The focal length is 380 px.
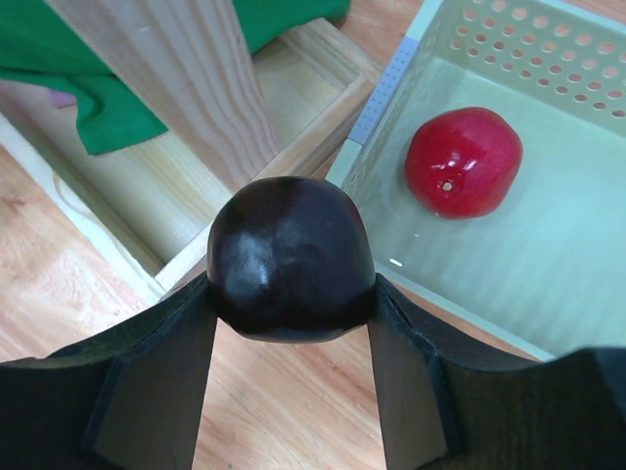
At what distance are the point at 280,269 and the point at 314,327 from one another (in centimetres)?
2.0

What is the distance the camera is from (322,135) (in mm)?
267

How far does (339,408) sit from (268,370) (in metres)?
0.06

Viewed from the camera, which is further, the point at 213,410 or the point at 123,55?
the point at 213,410

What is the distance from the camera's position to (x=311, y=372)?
0.951 ft

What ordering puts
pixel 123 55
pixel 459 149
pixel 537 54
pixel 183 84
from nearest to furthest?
pixel 123 55 < pixel 183 84 < pixel 459 149 < pixel 537 54

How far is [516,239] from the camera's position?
296 millimetres

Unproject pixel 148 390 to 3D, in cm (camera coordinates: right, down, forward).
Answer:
(-3.4, 3.3, 7.8)

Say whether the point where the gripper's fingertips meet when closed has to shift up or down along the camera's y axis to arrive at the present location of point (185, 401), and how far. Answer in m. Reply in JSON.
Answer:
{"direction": "down", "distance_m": 0.026}

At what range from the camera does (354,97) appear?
0.888 ft

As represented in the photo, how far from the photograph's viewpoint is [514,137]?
246mm

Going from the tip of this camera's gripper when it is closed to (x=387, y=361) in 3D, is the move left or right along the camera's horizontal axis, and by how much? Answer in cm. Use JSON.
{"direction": "right", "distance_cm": 2.8}

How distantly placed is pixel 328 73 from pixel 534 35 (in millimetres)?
152

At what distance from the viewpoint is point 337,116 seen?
0.883ft

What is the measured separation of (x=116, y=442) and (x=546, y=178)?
33.4 centimetres

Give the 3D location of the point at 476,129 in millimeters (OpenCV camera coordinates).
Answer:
(108, -66, 244)

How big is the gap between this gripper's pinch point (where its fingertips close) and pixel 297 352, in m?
0.16

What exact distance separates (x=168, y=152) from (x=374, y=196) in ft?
0.58

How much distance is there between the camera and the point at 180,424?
98 mm

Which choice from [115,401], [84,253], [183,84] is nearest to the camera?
[115,401]

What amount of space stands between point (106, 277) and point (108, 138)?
4.59 inches

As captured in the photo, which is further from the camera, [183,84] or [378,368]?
[183,84]

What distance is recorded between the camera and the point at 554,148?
1.005 ft

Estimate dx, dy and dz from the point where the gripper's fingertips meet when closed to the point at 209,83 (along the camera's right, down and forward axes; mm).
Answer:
(-35, -81, 7)

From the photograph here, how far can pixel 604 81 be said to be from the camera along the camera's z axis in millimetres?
269

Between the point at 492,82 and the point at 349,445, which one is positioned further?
the point at 492,82

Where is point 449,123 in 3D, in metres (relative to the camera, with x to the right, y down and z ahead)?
(0.093, -0.072, 0.252)
